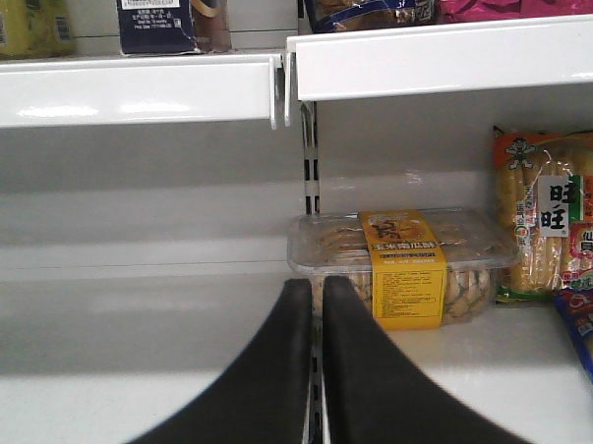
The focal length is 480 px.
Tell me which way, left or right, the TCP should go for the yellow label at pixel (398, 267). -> Right.
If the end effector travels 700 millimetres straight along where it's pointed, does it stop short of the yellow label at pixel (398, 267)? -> No.
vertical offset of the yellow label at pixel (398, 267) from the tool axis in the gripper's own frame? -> Down by 169 millimetres.
